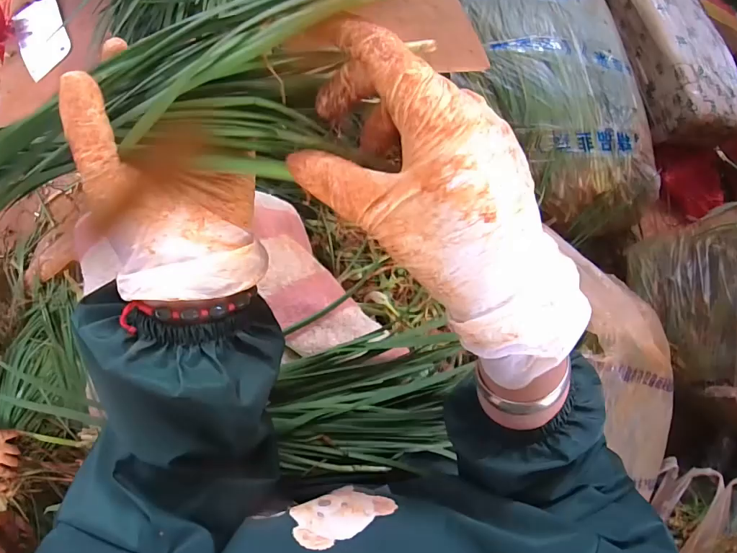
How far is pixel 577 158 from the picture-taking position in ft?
2.429

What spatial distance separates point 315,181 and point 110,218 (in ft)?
0.295

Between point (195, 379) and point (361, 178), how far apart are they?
0.113m

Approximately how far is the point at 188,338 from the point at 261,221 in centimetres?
22.9

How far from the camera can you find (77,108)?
0.144 m

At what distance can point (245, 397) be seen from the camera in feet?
0.644

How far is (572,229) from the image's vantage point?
0.819 m

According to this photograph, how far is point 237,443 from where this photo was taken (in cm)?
21.8

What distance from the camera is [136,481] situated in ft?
0.717

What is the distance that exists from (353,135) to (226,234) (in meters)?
0.077

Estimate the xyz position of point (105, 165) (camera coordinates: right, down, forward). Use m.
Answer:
(-0.106, -0.050, 0.158)

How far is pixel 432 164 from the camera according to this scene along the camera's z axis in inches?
6.14

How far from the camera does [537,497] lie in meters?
0.238

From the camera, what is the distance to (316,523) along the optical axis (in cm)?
23.2

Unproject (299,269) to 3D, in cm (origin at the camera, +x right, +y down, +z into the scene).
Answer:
(-6.4, -0.7, 40.6)

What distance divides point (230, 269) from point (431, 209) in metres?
0.092

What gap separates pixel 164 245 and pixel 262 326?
0.068 meters

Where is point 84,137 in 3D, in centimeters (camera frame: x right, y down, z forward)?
(-11.3, -6.2, 14.9)
